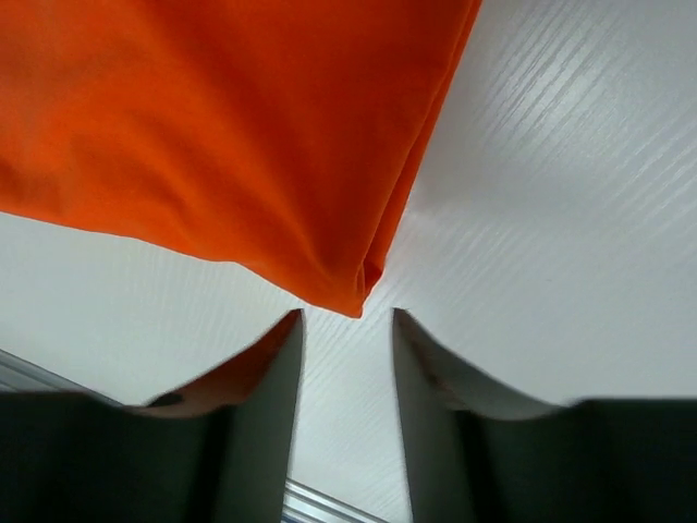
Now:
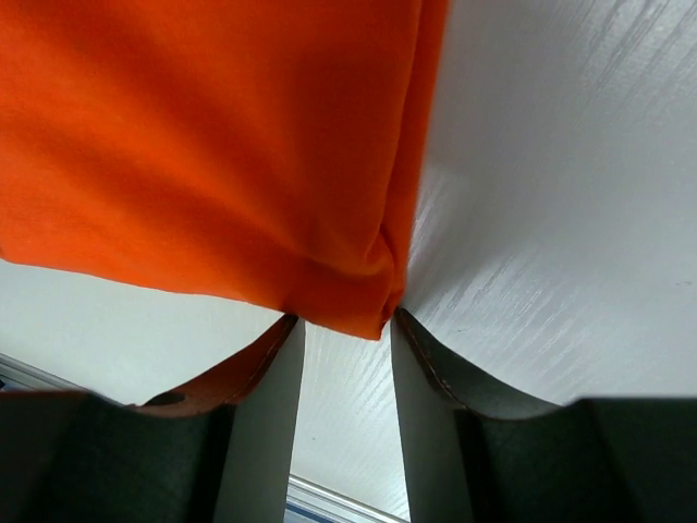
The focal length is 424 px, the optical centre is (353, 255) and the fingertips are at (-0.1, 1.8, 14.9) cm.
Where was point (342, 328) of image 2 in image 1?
[326, 305]
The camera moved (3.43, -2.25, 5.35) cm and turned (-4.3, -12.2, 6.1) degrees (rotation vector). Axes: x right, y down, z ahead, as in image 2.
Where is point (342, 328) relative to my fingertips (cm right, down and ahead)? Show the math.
Same point in image 1: (326, 305)
Lens distortion: small
Corrected for the turn = (326, 305) rotated by (4.3, 12.2, -6.1) degrees = (420, 271)
Shift in x = 420 - 342 = 78 px
Pixels from centre = 420 - 353 = 67 px
Depth = (focal length * move right - pixels from centre * move ahead) / shift = (424 * 3.43 - 67 * 5.35) / 78 = (1454.32 - 358.45) / 78 = 1095.87 / 78 = 14.0 cm
Right of the camera = (x - centre x) * depth / focal length = (342 - 353) * 14.0 / 424 = -0.4 cm
Down from the camera = (y - centre y) * depth / focal length = (328 - 255) * 14.0 / 424 = 2.4 cm
From the fingertips = (right, down, depth) - fingertips = (-0.4, 2.4, 14.0) - (-0.1, 1.8, 14.9) = (-0.3, 0.6, -0.9) cm
Would closing now pinch that exact spot? yes
